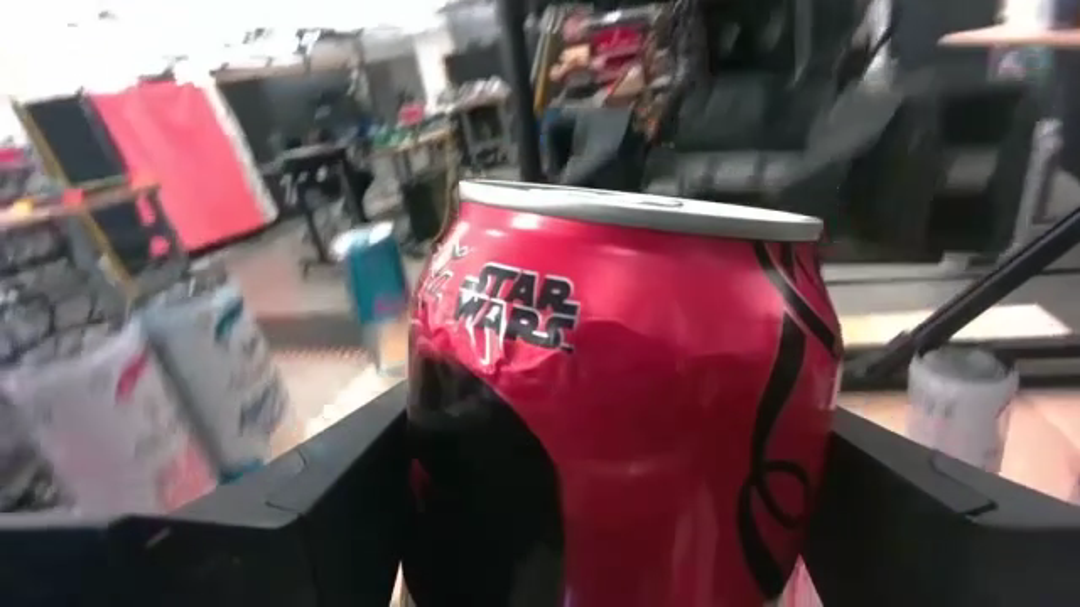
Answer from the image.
Query: Suppose the frame were flipped horizontally; would the red can located at 625,361 then be leftward of the blue can located at 365,247?
Result: yes
Query: If a plate must go to the right of both the red can located at 625,361 and the blue can located at 365,247 in the image, which one must it go beside, the blue can located at 365,247 or the red can located at 625,361?
Result: the red can
Query: With only the camera's flash as light, would the blue can located at 365,247 receive less flash light than the red can located at 625,361?
Result: yes
